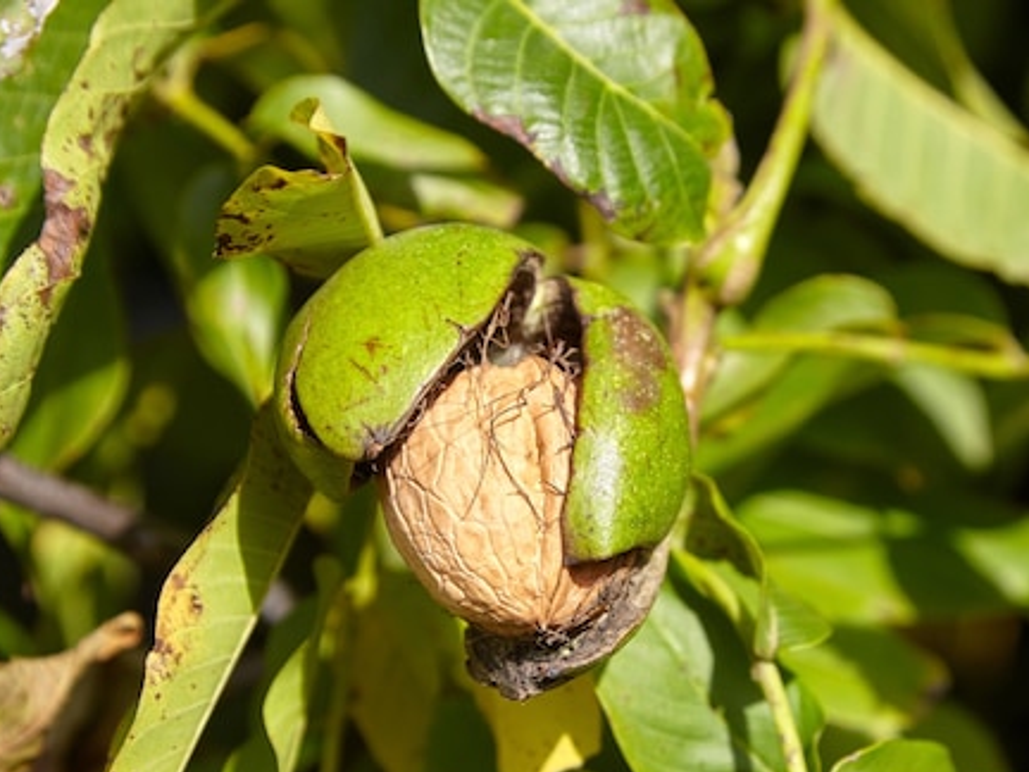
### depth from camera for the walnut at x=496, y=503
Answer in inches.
Roughly 11.4 in.

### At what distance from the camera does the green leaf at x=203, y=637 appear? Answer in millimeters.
Roughly 302 mm.

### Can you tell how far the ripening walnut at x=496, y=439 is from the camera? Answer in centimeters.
Roughly 29.1 cm.

